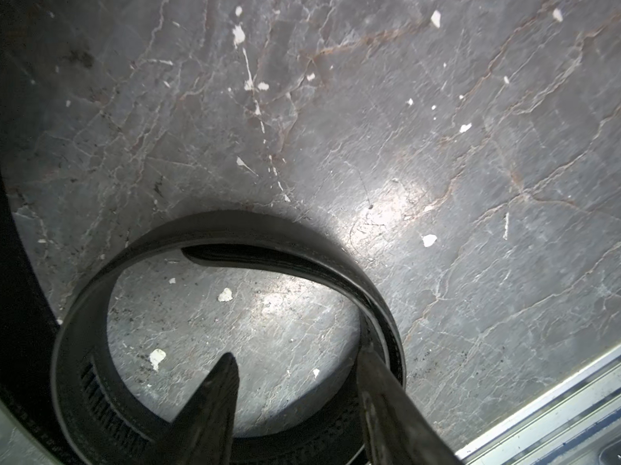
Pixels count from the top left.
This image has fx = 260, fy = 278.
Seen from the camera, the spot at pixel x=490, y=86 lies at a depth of 126mm.
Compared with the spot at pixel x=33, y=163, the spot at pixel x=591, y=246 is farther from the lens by 60mm.
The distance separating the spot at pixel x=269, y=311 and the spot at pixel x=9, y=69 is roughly 145mm.
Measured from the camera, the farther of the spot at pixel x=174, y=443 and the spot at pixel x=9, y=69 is the spot at pixel x=9, y=69.
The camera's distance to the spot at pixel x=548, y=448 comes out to 215mm.
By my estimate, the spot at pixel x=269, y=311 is 142mm from the camera.
